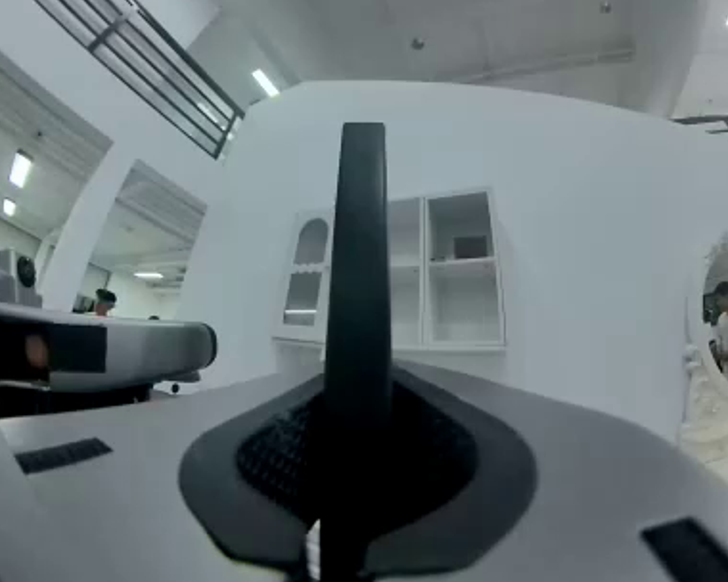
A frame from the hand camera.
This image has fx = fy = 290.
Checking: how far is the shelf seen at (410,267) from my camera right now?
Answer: 1.27 m
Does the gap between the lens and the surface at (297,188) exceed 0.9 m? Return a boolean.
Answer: true
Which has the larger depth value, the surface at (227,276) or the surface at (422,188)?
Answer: the surface at (227,276)
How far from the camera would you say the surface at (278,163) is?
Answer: 2.30 m
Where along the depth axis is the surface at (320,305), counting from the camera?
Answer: 1.40 m
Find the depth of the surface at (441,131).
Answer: 1.67 m
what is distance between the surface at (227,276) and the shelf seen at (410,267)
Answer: 1.53 m
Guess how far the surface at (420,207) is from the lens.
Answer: 1.30 m
